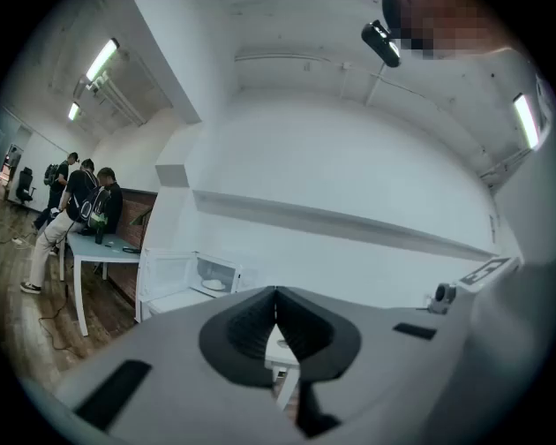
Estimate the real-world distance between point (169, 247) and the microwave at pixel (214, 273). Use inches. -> About 17in, straight-line.
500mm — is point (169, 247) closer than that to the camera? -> no
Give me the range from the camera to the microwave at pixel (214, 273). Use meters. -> Approximately 0.97m.
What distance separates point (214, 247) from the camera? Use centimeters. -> It's roughly 106cm from the lens.
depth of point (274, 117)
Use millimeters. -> Close to 1149mm.
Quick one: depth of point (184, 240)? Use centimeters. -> The camera is 103cm from point (184, 240).
